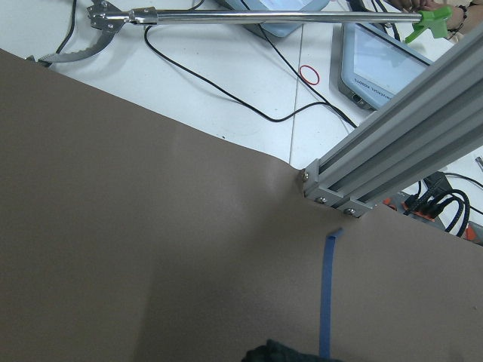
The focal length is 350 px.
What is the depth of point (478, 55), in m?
0.197
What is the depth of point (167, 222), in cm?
26.7
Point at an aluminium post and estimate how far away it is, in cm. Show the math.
Pixel: (392, 163)
Edges: (388, 103), (441, 167)
Size in pixels = √((441 − 388)² + (167 − 103)²) = 83 px
Physical size ≈ 6.4 cm
Distance from the camera = focal length × physical size / size in pixels = 350 × 6.4 / 83 = 27.0 cm
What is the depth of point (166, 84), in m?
0.464
